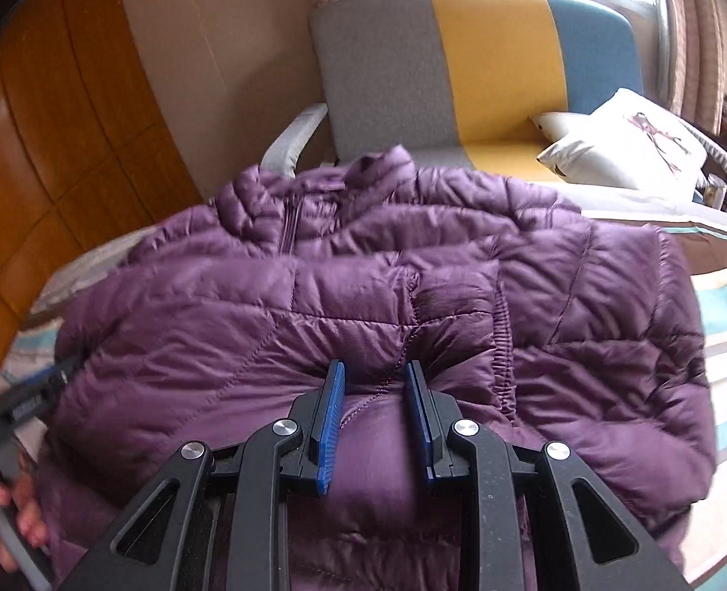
The distance from the camera to the chair at (425, 73) is 68 cm.
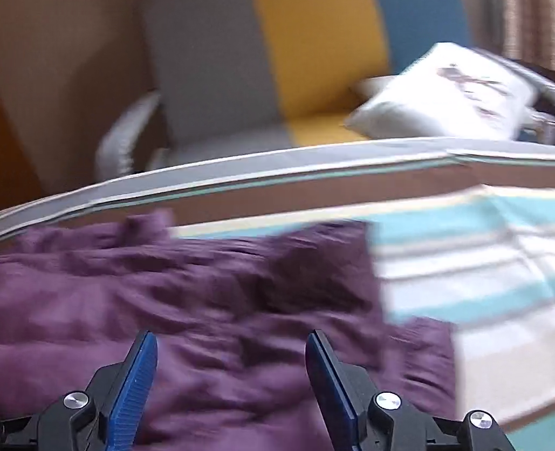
The distance from the camera to the point at (51, 33) is 101 cm.
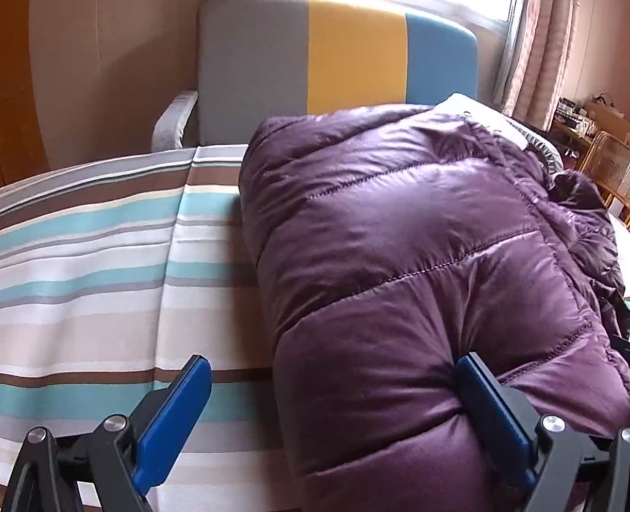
The distance from the camera to the point at (349, 507) is 8 cm.
